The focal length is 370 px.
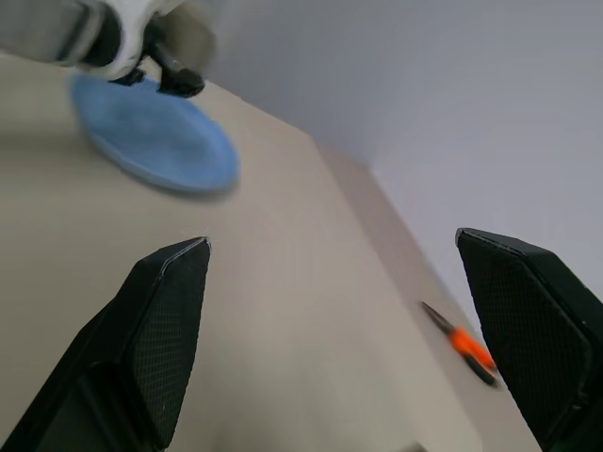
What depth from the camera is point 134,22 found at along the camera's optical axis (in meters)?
0.258

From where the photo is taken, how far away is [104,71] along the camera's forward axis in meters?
0.273

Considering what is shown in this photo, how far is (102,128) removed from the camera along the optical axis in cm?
35.2

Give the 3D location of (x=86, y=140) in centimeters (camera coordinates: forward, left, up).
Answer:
(33.6, 19.3, 7.9)

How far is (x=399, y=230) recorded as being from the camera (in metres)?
0.772

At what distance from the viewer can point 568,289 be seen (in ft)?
0.212

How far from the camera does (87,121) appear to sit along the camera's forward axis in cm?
34.6

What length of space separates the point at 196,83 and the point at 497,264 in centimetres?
34.0

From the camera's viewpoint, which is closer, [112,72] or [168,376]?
[168,376]

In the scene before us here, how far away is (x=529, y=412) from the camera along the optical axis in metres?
0.071

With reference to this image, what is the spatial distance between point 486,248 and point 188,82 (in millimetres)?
327

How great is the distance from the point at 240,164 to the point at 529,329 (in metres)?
0.474

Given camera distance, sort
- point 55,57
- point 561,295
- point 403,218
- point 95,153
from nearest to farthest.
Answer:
point 561,295 → point 55,57 → point 95,153 → point 403,218

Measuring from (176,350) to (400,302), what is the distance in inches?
19.74

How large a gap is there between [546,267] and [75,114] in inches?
15.77

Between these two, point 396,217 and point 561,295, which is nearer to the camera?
point 561,295

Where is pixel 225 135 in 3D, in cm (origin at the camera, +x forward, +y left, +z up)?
(51.6, 10.0, 12.7)

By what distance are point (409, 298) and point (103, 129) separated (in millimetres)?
463

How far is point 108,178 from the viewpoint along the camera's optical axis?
0.325 metres

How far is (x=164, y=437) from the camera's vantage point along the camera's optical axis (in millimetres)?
69

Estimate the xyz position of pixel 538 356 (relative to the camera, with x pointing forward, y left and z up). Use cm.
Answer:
(6.8, -4.4, -2.4)

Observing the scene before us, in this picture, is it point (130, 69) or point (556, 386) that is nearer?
point (556, 386)

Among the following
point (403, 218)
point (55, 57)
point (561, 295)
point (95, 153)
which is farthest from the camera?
point (403, 218)
